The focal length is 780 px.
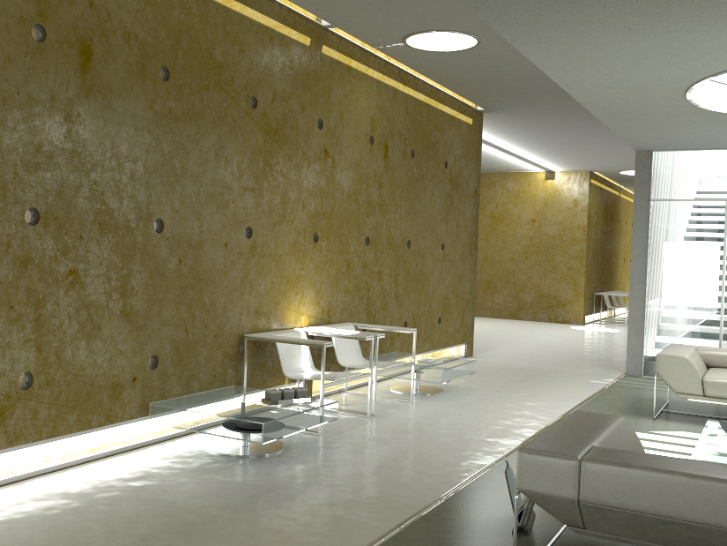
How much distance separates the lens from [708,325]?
9130mm

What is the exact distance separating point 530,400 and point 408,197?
257 cm

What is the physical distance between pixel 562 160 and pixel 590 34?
10905mm

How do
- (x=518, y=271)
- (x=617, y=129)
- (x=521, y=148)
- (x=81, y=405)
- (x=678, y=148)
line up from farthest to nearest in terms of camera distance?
(x=518, y=271) → (x=521, y=148) → (x=678, y=148) → (x=617, y=129) → (x=81, y=405)

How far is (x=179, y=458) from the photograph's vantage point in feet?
16.0

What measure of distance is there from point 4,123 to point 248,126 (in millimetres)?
2158

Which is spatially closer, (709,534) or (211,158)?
(709,534)

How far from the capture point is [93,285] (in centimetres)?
464

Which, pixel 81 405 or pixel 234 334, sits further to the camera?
pixel 234 334

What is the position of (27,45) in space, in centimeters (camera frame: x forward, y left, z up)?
(414, 180, 122)

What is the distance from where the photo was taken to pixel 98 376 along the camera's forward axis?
15.5 ft

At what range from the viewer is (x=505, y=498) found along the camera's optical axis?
172 inches

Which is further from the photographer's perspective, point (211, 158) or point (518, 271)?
point (518, 271)

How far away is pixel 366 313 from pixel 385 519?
397 centimetres

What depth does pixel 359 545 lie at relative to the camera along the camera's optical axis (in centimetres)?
356

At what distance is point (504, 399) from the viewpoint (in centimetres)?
749

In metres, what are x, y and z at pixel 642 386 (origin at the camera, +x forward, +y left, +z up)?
(8.64, -3.05, -1.24)

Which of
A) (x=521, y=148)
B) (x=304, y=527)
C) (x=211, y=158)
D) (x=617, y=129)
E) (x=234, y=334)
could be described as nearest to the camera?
(x=304, y=527)

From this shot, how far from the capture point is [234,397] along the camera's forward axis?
5.37 m

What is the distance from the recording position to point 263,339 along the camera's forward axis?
19.3 ft

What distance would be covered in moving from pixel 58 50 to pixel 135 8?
2.31 feet

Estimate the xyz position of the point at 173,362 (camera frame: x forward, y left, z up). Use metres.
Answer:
(5.31, 1.30, -0.61)

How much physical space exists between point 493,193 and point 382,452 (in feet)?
43.1
